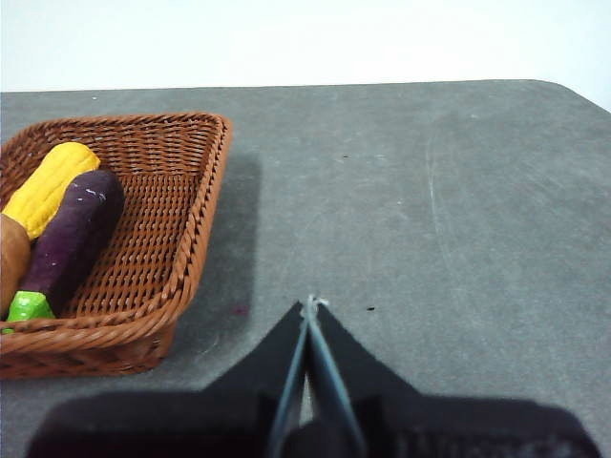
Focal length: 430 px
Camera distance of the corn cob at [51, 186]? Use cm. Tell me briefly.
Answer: 33.9 centimetres from the camera.
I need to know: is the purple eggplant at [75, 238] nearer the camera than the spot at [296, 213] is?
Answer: yes
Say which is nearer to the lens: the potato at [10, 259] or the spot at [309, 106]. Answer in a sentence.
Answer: The potato at [10, 259] is nearer.
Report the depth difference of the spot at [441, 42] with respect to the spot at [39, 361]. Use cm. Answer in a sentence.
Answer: The spot at [441, 42] is farther by 46.7 centimetres.
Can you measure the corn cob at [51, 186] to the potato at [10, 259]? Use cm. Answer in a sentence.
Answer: I get 10.0 centimetres.
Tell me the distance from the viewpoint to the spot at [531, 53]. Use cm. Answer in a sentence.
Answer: The camera is 69.6 centimetres from the spot at [531, 53].
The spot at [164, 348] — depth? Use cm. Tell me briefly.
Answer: 24.9 centimetres from the camera.
